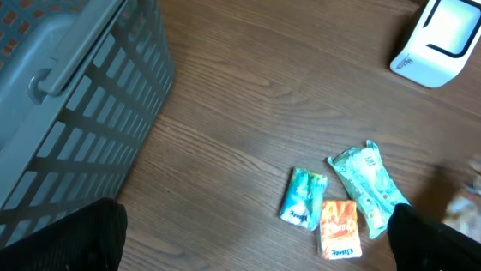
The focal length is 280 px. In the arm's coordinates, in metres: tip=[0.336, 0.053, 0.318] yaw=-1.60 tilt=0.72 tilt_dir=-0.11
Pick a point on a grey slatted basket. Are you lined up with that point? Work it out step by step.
Grey slatted basket: pixel (57, 91)
Spot straight below the gripper: (238, 197)
Gap right in the picture ~ -0.105 m
Gap up in the picture ~ 0.061 m
Picture right, in the arm's axes = (cos(yaw), sin(yaw)) = (cos(-1.60), sin(-1.60)) = (-0.029, -1.000)
Picture up, in the arm's axes = (-sin(yaw), cos(yaw)) = (1.000, -0.029)
Move = gap right * picture right + gap up * picture up = -0.105 * (-0.029, -1.000) + 0.061 * (1.000, -0.029) = (0.064, 0.103) m
New position = tip + move = (0.336, 0.053) + (0.064, 0.103) = (0.400, 0.156) m
Distance to move = sqrt(0.064**2 + 0.103**2) = 0.121 m
Lined up (within 0.02 m)? 0.121 >= 0.02, so no
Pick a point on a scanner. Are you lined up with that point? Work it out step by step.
Scanner: pixel (440, 37)
Spot straight below the gripper: (238, 197)
Gap right in the picture ~ 0.292 m
Gap up in the picture ~ 0.232 m
Picture right, in the arm's axes = (cos(yaw), sin(yaw)) = (cos(-1.60), sin(-1.60)) = (-0.029, -1.000)
Picture up, in the arm's axes = (-sin(yaw), cos(yaw)) = (1.000, -0.029)
Move = gap right * picture right + gap up * picture up = 0.292 * (-0.029, -1.000) + 0.232 * (1.000, -0.029) = (0.224, -0.299) m
New position = tip + move = (0.336, 0.053) + (0.224, -0.299) = (0.560, -0.246) m
Distance to move = sqrt(0.224**2 + (-0.299)**2) = 0.374 m
Lined up (within 0.02 m)? 0.374 >= 0.02, so no
